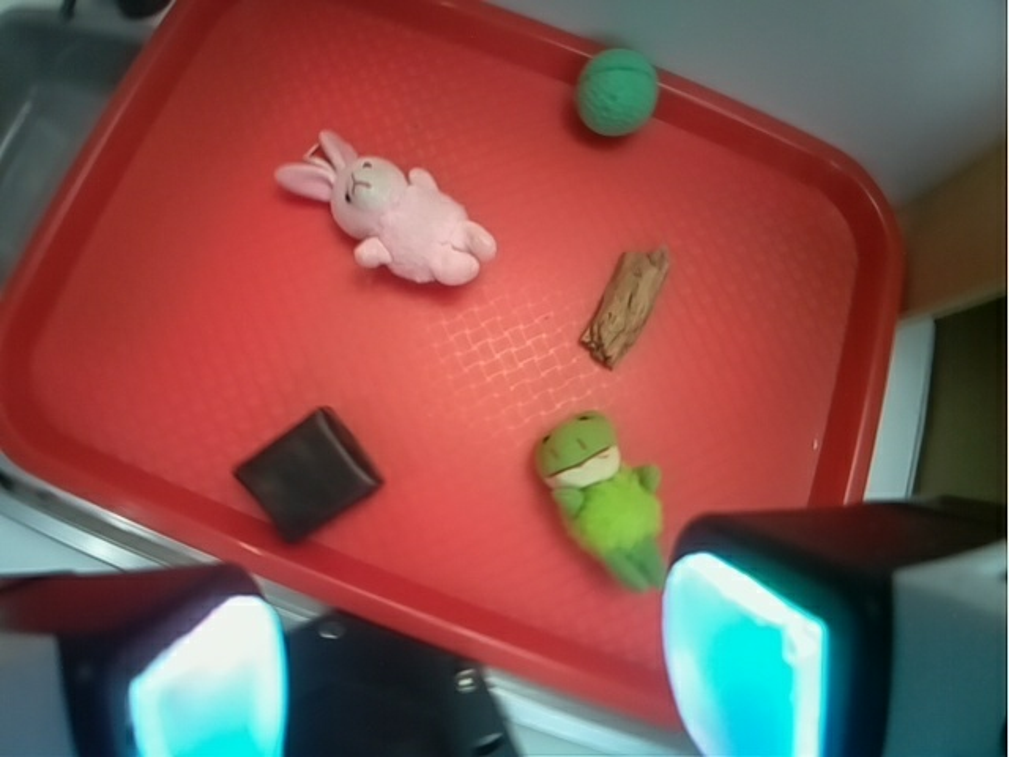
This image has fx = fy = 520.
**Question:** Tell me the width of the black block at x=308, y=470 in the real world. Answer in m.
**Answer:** 0.052 m

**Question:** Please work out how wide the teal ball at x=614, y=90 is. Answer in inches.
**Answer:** 1.7 in

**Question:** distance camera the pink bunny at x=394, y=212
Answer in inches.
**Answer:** 10.0 in

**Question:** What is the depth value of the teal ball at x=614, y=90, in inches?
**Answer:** 10.5 in

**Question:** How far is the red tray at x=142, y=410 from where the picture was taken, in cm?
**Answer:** 24.9 cm

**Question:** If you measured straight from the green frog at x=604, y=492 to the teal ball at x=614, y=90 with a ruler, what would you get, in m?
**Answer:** 0.208 m

